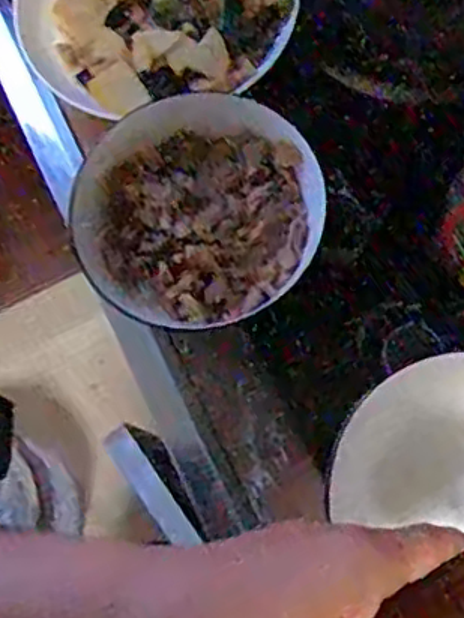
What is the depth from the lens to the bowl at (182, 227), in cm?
52.9
